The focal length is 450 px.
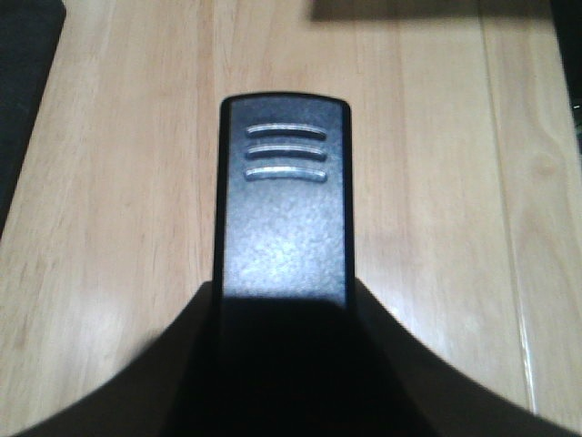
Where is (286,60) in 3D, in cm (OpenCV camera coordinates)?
(0.5, -7.9, 25.7)

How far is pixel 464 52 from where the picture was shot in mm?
251

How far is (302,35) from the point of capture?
10.33 inches

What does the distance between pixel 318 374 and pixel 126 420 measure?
1.27 inches

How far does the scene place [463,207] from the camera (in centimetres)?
22.2

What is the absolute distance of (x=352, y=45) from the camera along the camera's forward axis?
0.844 ft

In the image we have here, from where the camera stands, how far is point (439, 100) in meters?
0.242

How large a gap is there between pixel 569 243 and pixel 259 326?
0.187m

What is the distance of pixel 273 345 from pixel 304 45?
0.210 metres

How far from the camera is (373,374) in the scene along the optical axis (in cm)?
7.4

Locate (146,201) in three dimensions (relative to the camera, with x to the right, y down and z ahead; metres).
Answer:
(-0.067, 0.001, 0.234)

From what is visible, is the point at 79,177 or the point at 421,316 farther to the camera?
the point at 79,177

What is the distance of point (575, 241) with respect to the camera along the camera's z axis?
0.702 feet

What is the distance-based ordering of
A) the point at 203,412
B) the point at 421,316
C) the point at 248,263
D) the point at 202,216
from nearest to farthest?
the point at 203,412
the point at 248,263
the point at 421,316
the point at 202,216

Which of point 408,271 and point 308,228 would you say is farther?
point 408,271

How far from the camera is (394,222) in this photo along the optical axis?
8.72 inches

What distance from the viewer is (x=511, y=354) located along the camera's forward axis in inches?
7.87

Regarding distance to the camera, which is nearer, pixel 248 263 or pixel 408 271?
pixel 248 263

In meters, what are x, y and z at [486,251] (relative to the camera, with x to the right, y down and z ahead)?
(0.098, 0.024, 0.215)

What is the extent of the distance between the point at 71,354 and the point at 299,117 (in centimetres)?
17.3

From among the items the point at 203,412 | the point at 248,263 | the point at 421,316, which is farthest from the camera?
the point at 421,316

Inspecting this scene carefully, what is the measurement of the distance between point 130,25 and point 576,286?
0.897ft
